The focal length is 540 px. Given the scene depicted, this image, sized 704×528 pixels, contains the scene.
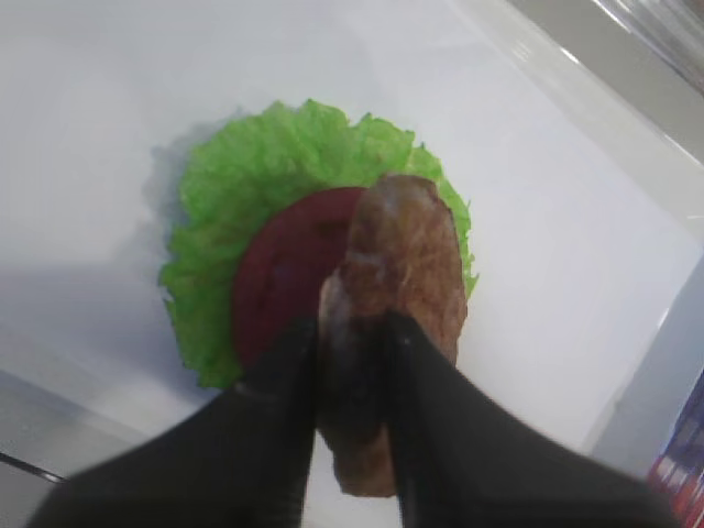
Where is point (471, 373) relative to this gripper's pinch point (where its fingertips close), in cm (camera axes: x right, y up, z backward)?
(5.3, -3.1, -11.9)

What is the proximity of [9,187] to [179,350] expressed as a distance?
0.262 ft

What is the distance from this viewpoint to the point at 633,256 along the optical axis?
0.261 meters

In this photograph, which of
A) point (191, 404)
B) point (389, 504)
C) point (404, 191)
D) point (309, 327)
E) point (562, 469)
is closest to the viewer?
point (562, 469)

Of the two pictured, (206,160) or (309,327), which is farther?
(206,160)

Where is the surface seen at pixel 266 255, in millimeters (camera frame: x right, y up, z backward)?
(-30, -3, -181)

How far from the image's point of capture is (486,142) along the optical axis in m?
0.234

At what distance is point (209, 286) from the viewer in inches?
7.40

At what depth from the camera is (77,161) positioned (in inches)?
7.47

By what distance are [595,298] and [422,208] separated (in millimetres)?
159

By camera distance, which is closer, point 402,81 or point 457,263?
point 457,263

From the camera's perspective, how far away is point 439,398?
0.268 feet

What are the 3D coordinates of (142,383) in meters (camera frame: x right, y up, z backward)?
(-0.080, -0.051, -0.202)

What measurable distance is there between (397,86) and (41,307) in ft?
0.517

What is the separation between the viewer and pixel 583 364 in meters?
0.258

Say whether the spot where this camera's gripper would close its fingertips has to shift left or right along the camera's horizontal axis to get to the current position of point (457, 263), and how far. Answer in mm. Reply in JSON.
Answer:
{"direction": "right", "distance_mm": 28}

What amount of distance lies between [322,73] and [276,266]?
83 millimetres

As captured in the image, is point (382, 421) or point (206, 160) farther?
point (206, 160)

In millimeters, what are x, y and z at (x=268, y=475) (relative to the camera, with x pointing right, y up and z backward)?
(-10, -25, -60)

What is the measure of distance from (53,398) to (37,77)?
0.369ft

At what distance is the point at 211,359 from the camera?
191mm

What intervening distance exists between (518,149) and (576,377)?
4.42 inches

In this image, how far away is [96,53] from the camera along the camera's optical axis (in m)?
0.189

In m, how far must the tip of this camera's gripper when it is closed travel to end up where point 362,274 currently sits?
0.019

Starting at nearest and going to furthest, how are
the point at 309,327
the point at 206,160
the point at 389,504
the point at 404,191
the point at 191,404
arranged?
the point at 309,327 → the point at 404,191 → the point at 206,160 → the point at 191,404 → the point at 389,504

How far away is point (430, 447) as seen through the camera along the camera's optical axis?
68mm

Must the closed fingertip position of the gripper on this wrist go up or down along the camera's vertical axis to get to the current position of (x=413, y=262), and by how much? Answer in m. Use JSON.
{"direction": "up", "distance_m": 0.021}
